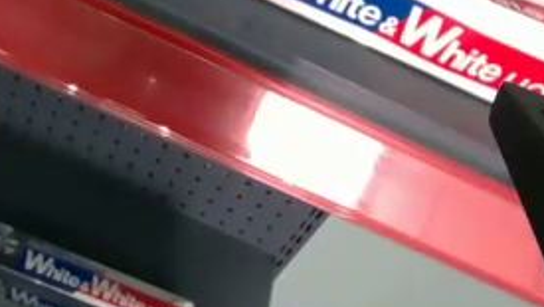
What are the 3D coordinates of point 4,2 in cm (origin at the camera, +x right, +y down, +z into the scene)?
(-10.3, -5.8, 23.7)

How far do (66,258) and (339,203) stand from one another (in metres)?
0.373

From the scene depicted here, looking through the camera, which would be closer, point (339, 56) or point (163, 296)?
point (339, 56)

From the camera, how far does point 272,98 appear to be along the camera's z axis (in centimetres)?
25.6

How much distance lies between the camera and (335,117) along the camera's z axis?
0.857 feet

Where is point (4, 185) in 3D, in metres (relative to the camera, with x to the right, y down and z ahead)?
(-0.278, 0.033, 0.647)

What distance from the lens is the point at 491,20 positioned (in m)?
0.286

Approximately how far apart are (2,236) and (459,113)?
43.0 cm

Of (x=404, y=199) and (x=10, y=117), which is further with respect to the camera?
(x=10, y=117)

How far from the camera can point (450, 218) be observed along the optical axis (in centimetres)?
27.9

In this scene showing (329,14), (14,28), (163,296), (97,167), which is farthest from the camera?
(97,167)

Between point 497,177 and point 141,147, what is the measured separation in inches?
18.38

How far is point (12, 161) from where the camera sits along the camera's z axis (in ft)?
2.189

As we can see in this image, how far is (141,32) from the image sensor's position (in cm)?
24.4

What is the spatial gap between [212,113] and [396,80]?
0.085 meters

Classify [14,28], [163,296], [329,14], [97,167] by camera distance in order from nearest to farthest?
[14,28] < [329,14] < [163,296] < [97,167]

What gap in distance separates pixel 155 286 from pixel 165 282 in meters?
0.011

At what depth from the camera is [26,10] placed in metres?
0.238

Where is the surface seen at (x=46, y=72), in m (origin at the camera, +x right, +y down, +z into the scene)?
(-0.088, -0.032, 0.243)

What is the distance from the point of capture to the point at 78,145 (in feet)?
2.270

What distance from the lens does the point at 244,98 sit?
0.255 m

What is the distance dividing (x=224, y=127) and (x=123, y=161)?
0.464 meters

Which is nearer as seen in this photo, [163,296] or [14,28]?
[14,28]
